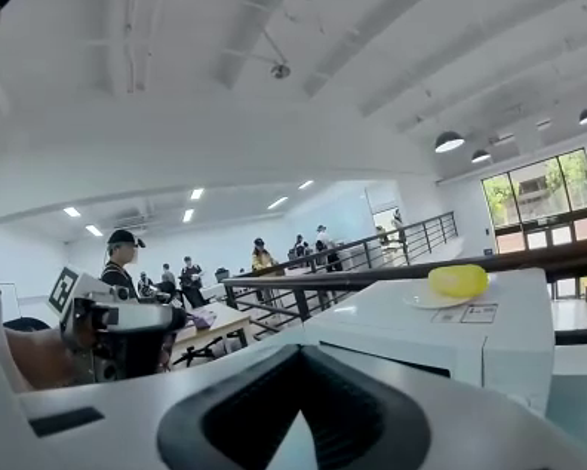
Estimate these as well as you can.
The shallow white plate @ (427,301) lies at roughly 0.37m from the camera.
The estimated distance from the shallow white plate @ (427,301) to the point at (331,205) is 5.82m.
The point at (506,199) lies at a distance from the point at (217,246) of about 8.86m.
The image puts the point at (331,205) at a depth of 6.05m.
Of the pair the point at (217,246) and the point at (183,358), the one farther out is the point at (217,246).
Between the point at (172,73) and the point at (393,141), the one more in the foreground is the point at (172,73).
